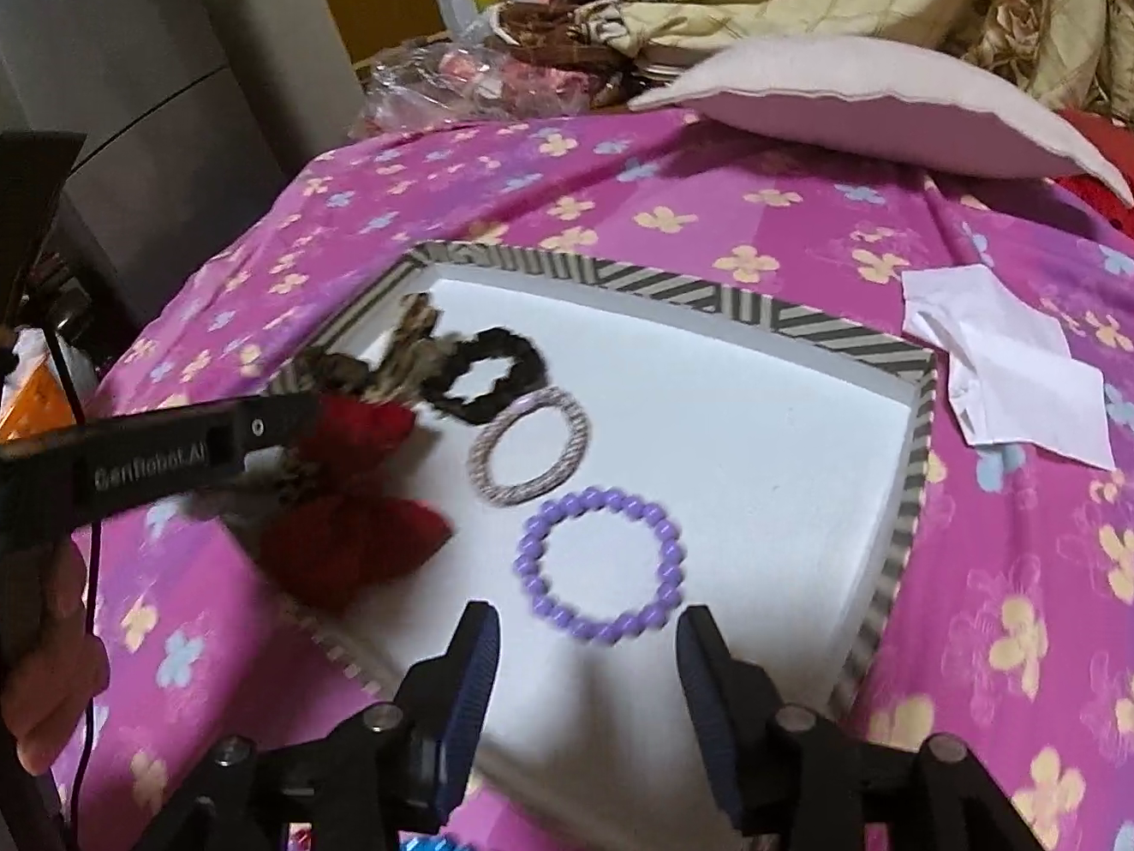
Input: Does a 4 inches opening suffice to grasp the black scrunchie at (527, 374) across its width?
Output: Yep
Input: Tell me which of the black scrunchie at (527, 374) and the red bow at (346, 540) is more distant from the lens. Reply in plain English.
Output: Checking the black scrunchie at (527, 374) against the red bow at (346, 540), the farther from the camera turns out to be the black scrunchie.
